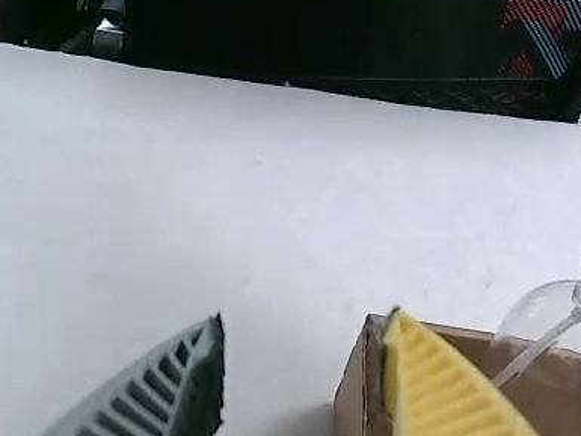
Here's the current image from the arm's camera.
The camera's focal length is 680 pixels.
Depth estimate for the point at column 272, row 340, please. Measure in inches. approx. 9.8 in
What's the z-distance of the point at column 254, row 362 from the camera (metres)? approx. 0.243 m
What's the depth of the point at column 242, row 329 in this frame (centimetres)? approx. 25.0 cm
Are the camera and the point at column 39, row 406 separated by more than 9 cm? yes
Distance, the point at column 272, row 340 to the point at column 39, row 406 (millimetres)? approx. 81 mm
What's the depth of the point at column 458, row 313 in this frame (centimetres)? approx. 27.8 cm
